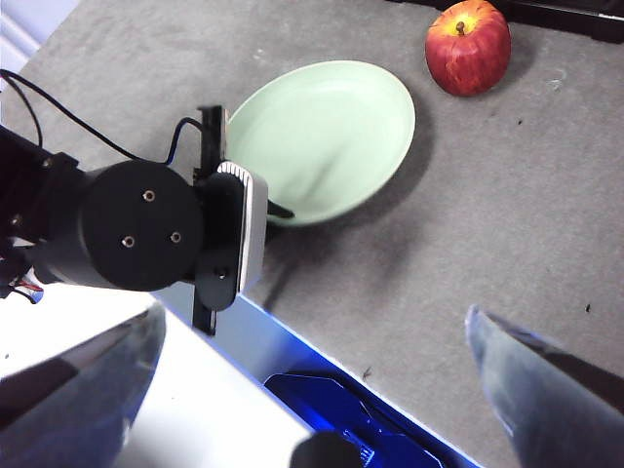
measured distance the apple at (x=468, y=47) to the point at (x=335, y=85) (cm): 15.0
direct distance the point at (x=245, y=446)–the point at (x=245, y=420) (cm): 1.8
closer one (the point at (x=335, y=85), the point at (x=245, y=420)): point at (x=245, y=420)
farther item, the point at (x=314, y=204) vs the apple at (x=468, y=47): point at (x=314, y=204)
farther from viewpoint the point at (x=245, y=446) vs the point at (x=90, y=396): point at (x=245, y=446)
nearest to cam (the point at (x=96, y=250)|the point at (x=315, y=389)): point at (x=96, y=250)
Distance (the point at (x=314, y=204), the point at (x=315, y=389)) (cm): 71.7
